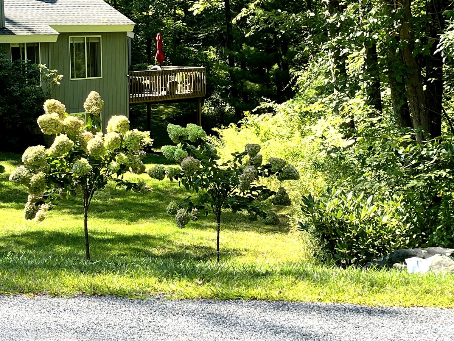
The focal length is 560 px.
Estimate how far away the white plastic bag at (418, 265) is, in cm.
553.5
